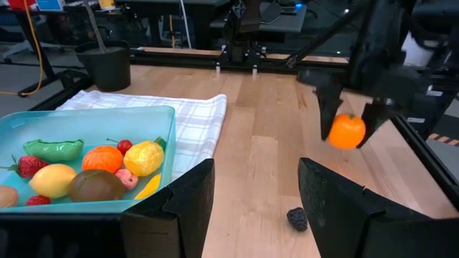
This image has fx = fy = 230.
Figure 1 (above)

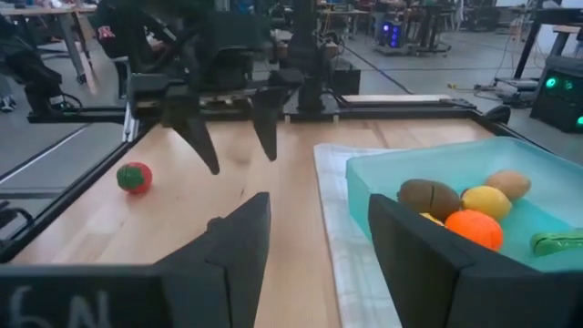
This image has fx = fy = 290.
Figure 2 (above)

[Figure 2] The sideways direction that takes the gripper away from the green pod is left.
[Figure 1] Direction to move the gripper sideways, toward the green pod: left.
